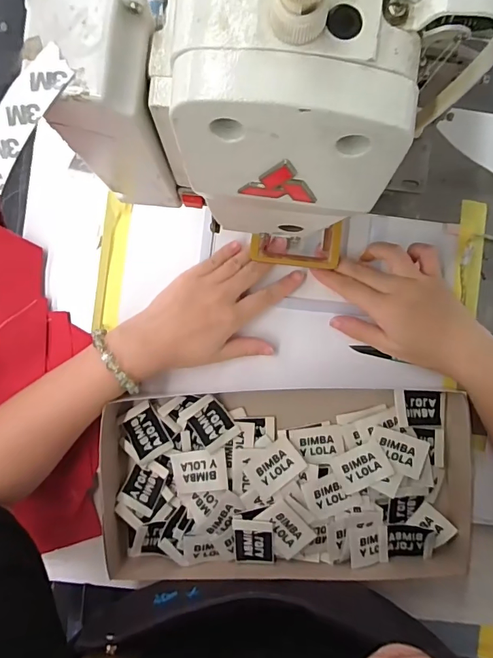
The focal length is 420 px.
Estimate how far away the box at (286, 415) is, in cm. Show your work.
Endpoints: (97, 490), (473, 486)
True size ≈ 34.2 cm
Size in the image = √((473 − 97)² + (490 − 486)²) = 376 px
Distance = focal length × true size / size in the image = 420 × 34.2 / 376 = 38.2 cm
